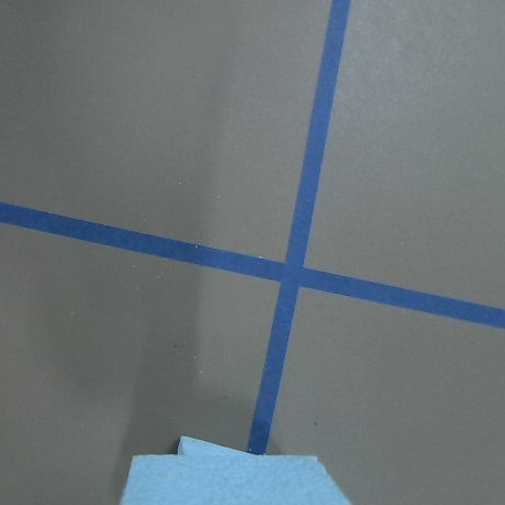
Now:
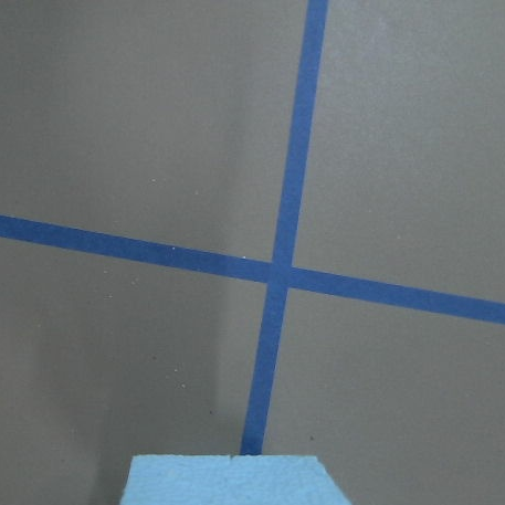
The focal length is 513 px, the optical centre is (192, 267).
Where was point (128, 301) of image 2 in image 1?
[153, 293]
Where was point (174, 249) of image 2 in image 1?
[196, 247]
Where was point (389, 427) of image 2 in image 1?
[386, 416]
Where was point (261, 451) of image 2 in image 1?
[269, 434]
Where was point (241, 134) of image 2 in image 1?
[261, 143]
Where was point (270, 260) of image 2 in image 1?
[283, 260]
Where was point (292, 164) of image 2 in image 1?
[307, 172]
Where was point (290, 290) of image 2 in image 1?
[300, 288]
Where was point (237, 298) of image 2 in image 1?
[252, 294]
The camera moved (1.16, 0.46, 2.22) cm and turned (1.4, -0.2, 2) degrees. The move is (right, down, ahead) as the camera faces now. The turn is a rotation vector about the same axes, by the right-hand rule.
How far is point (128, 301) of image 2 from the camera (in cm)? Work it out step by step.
Same point in image 1: (153, 293)
Lens distortion: small
With the camera's turn undone = (153, 293) rotated by (-1.4, 0.2, -2) degrees = (156, 307)
Parallax in x = 156 - 128 = 28 px
Pixels from centre = 156 - 192 = -36 px
Depth = (focal length * move right - pixels from centre * move ahead) / parallax = (513 * 1.16 - (-36) * 2.22) / 28 = (595.08 - (-79.92)) / 28 = 675 / 28 = 24.1 cm
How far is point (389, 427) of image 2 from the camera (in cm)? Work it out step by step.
Same point in image 1: (386, 416)
Lens distortion: small
With the camera's turn undone = (386, 416) rotated by (-1.4, 0.2, -2) degrees = (395, 423)
Parallax in x = 395 - 389 = 6 px, too small to triangulate
Depth ≈ 24.5 cm
